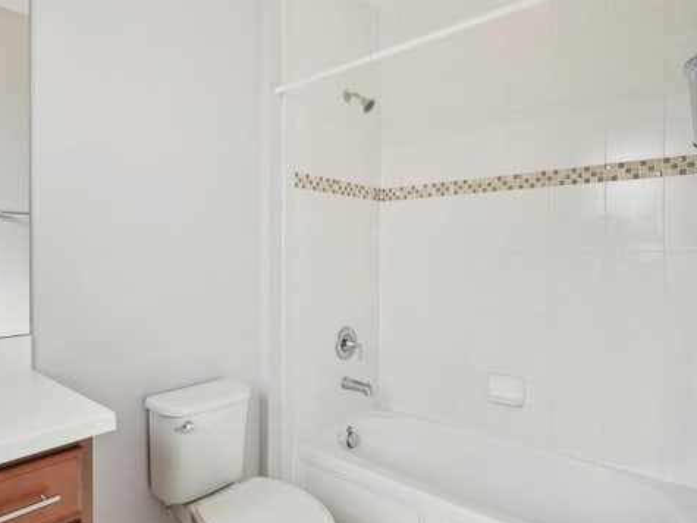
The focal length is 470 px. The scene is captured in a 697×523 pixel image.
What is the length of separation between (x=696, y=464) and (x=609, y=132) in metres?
1.29

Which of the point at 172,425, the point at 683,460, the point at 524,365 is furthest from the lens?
the point at 524,365

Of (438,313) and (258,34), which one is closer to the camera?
(258,34)

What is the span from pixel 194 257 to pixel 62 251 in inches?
18.7

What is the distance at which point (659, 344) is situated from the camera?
6.18 feet

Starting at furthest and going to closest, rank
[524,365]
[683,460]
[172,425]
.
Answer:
[524,365] → [683,460] → [172,425]

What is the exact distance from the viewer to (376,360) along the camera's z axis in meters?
2.65

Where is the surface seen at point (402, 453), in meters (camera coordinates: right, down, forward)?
(0.27, 0.96, 2.41)

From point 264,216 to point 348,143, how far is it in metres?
0.68

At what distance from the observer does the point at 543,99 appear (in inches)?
83.9

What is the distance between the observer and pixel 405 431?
2.44m

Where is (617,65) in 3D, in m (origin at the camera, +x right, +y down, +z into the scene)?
(1.08, -0.79, 1.96)

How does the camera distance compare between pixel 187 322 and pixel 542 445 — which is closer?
pixel 187 322

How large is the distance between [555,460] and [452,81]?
1.81 meters

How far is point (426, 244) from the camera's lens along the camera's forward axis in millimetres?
2484

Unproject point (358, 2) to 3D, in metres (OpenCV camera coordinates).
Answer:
(0.05, -1.38, 2.50)

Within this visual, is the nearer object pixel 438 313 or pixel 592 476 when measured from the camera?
pixel 592 476

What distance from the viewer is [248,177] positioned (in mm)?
1984

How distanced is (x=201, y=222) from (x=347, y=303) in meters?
0.91

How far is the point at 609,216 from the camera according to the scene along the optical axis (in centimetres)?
198

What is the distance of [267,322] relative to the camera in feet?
6.65

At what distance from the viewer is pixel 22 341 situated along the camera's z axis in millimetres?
1314

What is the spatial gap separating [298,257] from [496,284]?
37.0 inches
